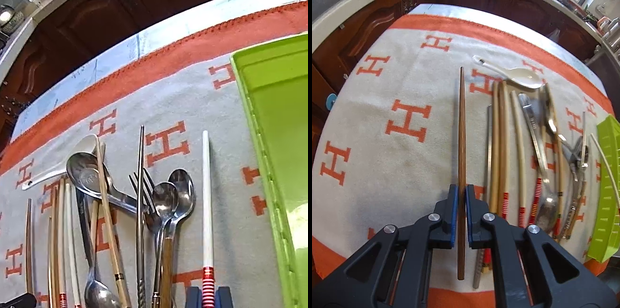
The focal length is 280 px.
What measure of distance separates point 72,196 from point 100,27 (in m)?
0.832

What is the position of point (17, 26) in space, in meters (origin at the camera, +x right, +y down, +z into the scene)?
(-0.572, -0.555, 0.969)

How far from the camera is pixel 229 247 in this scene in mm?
192

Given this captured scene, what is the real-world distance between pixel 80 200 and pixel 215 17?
0.321 m

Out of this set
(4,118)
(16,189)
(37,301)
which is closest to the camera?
(37,301)

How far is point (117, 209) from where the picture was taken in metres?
0.273

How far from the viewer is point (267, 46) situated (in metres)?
0.224

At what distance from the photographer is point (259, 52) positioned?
23.0 cm

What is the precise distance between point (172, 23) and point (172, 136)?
0.259 metres

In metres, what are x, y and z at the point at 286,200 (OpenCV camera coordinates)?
(0.097, 0.032, 0.185)

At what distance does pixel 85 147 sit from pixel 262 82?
0.220m

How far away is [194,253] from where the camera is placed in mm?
204

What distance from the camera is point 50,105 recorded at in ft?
1.695

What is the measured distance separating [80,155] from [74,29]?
839 millimetres

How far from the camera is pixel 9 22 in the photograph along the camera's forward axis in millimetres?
949

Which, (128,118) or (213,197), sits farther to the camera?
(128,118)

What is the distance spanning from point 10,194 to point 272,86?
423 millimetres

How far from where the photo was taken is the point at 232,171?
22.5cm

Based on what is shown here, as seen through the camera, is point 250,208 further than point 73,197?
No

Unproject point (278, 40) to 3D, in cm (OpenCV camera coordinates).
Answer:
(10.3, -10.8, 21.9)

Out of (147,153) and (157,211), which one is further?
(147,153)

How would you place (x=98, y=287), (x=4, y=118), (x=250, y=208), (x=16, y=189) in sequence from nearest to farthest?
1. (x=250, y=208)
2. (x=98, y=287)
3. (x=16, y=189)
4. (x=4, y=118)

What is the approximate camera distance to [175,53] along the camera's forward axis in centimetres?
36.8
